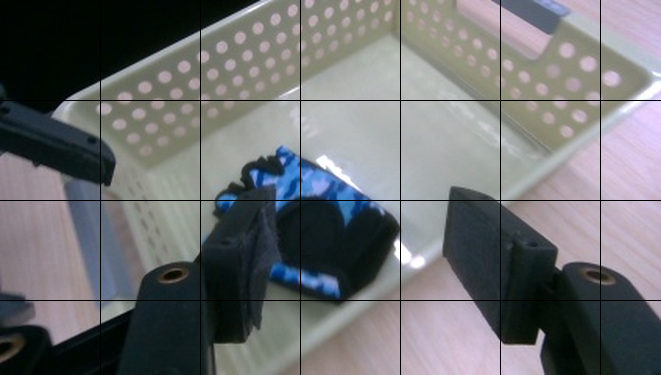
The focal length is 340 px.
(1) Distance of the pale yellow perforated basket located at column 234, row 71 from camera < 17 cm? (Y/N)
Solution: N
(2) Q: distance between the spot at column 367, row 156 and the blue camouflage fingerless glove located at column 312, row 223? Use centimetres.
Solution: roughly 7.7 cm
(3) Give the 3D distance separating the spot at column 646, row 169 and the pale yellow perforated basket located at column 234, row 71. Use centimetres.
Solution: Looks like 30.9 cm.
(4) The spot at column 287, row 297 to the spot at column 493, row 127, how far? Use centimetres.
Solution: The distance is about 20.1 cm.
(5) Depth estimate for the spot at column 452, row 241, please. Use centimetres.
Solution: It's roughly 9.9 cm from the lens.
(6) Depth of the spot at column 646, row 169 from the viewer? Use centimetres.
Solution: Looks like 23.6 cm.
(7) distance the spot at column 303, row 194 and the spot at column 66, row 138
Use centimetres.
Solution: I'd say 13.4 cm.
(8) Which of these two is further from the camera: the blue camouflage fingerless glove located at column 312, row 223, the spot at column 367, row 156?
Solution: The spot at column 367, row 156 is the farther one.
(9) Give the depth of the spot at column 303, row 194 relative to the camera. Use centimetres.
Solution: 23.0 cm from the camera.
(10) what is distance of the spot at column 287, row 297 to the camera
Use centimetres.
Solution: That's 22.2 cm.
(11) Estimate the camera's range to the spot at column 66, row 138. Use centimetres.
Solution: About 12.4 cm.
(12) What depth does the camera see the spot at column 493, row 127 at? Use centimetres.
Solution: Around 26.4 cm.
